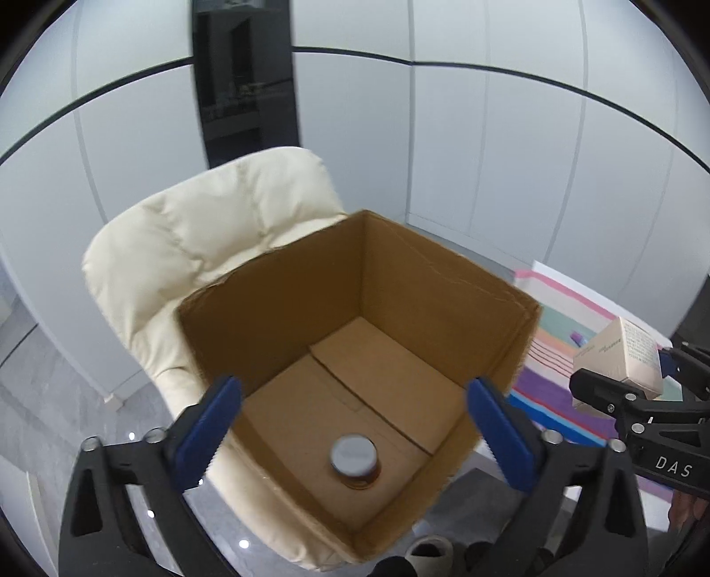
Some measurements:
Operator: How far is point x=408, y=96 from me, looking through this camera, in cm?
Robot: 114.4 centimetres
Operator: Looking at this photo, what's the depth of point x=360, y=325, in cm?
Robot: 50.5 centimetres
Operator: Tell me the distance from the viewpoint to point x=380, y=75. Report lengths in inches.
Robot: 37.5 inches
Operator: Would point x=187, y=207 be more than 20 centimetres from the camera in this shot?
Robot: yep
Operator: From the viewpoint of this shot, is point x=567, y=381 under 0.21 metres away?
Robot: nope
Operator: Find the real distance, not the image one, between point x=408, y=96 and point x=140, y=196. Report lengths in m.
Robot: 1.344 metres
